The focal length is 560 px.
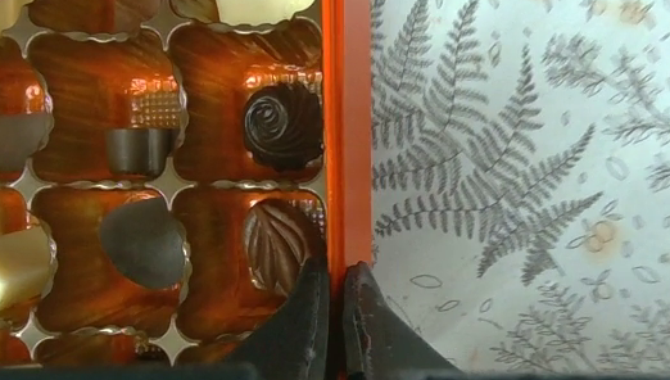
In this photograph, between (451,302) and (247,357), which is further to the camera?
(451,302)

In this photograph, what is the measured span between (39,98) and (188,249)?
81 millimetres

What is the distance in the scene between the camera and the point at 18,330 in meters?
0.18

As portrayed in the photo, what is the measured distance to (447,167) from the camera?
23.0 centimetres

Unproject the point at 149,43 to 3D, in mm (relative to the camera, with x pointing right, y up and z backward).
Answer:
(-58, 46, -177)

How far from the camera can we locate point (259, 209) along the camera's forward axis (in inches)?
6.81

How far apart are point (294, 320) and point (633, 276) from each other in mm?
183

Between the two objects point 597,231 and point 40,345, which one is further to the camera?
point 597,231

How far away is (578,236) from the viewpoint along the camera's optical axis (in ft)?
0.75

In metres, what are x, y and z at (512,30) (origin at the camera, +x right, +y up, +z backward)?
(0.075, 0.067, -0.234)

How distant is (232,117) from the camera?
0.612 ft

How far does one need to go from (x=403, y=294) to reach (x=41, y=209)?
5.35 inches

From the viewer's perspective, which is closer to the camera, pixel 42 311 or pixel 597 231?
pixel 42 311

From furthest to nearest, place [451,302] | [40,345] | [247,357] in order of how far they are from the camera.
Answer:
[451,302] → [40,345] → [247,357]

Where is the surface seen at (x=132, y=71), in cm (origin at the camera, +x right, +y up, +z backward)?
(-6.8, 4.0, -18.8)

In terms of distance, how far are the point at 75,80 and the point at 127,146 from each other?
0.098ft

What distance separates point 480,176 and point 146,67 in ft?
0.44

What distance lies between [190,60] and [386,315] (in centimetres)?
11.2

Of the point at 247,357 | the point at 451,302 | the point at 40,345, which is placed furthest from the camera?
the point at 451,302

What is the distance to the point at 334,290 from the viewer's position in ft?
0.39

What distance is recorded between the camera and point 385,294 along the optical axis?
0.23 meters

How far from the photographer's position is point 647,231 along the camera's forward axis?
0.23 m

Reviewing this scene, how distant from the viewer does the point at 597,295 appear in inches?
8.87
